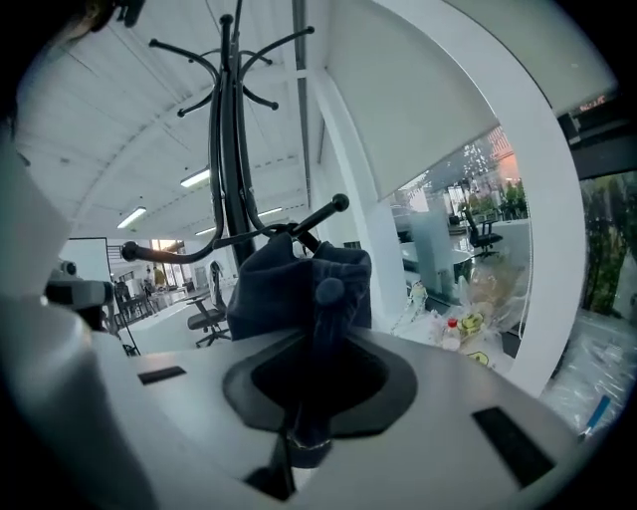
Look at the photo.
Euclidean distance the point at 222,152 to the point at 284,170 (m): 3.51
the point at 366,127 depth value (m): 0.75
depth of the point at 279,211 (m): 3.89
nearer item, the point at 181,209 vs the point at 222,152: point at 222,152
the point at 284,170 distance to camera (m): 3.16
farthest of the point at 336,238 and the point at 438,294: point at 336,238
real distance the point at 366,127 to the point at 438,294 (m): 1.23
